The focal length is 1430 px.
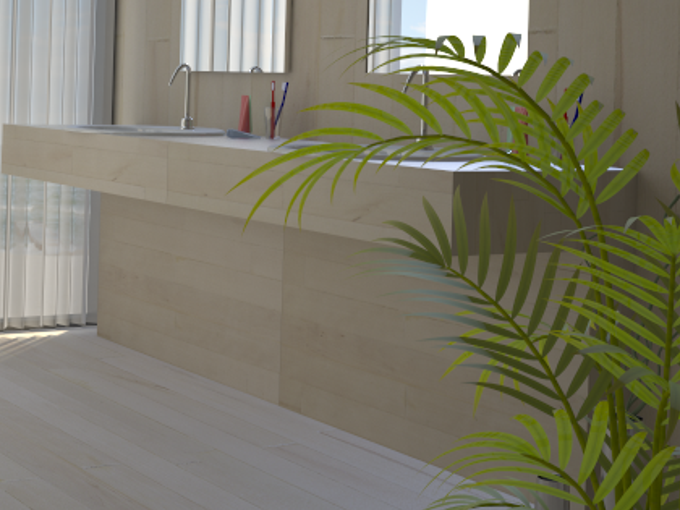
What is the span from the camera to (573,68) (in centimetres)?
346

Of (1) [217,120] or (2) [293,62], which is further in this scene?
(1) [217,120]

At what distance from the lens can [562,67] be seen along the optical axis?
1568 mm

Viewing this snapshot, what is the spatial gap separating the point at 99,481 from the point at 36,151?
1632 mm

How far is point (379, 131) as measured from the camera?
407 cm

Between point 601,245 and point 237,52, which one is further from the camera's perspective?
point 237,52

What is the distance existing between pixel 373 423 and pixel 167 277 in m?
1.16

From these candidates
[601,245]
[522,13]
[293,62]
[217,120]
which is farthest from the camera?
[217,120]

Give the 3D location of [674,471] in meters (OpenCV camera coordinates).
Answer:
(0.41, 0.26, 1.89)

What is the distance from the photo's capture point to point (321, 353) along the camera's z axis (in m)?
4.12

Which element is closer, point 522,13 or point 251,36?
point 522,13

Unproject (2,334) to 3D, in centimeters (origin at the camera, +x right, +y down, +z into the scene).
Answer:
(-123, 29, 520)

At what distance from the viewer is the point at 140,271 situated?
16.3 ft

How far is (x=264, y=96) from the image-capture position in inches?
179

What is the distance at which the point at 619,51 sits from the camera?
334cm

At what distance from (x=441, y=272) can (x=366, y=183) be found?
1.39 metres

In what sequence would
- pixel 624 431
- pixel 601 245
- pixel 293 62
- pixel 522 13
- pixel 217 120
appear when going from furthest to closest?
pixel 217 120, pixel 293 62, pixel 522 13, pixel 624 431, pixel 601 245

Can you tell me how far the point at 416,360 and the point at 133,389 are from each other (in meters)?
1.05

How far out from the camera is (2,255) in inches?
200

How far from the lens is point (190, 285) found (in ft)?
15.4

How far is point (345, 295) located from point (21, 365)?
1.27 m

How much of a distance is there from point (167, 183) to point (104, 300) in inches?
52.2

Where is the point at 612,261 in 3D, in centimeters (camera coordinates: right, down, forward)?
(60, 1, 331)
